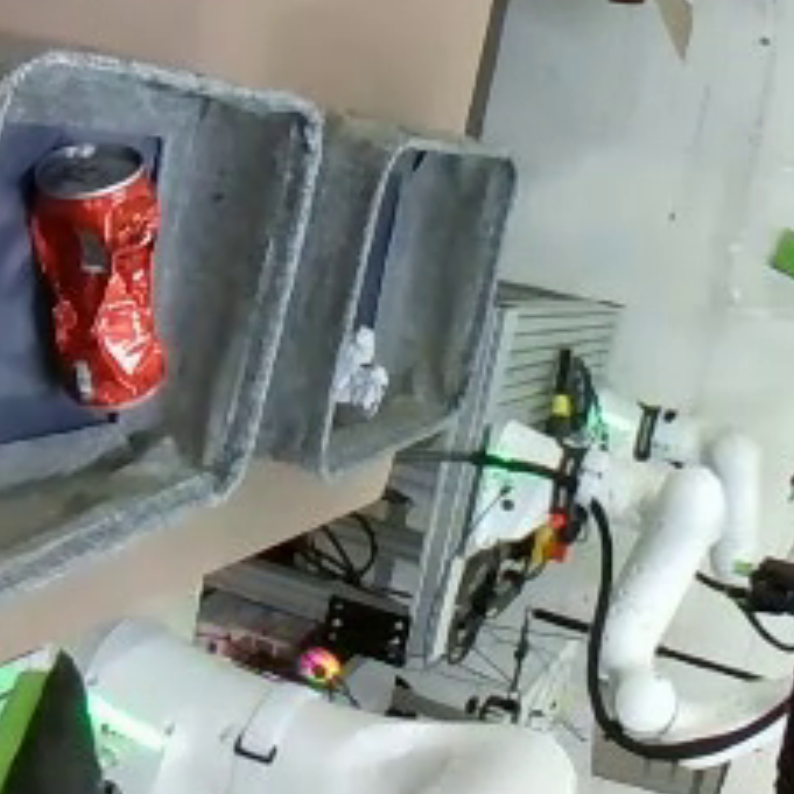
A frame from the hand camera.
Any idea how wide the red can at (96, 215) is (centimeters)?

5.2 cm

